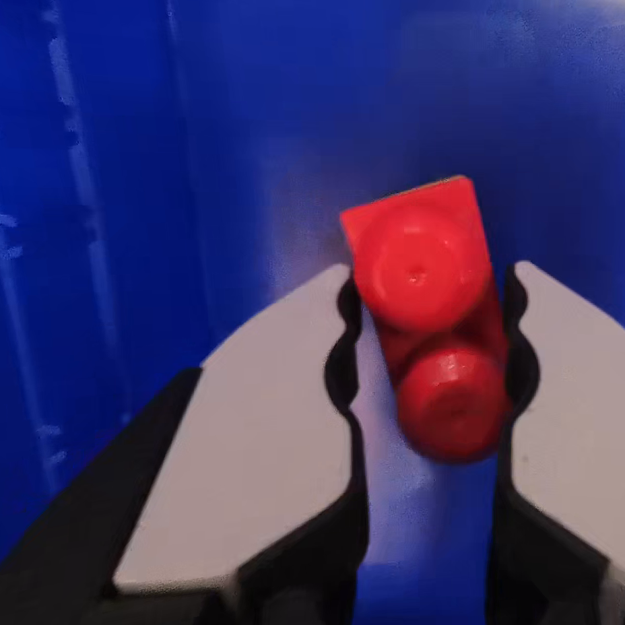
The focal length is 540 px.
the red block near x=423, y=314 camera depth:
10.6 cm
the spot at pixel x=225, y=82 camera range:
18.4 cm
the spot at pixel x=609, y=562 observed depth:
5.7 cm
